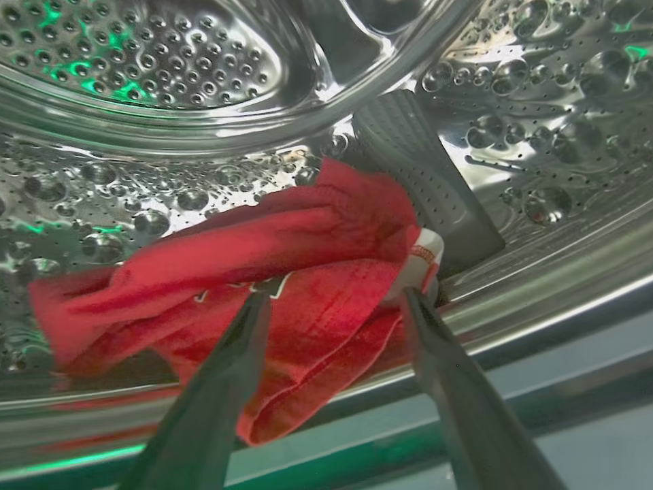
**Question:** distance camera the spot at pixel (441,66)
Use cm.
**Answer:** 26.8 cm

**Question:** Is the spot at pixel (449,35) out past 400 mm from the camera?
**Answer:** no

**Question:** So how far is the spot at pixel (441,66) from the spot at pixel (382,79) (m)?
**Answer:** 0.048 m

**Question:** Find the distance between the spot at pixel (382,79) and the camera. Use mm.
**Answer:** 287 mm

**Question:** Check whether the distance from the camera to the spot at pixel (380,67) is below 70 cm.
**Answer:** yes

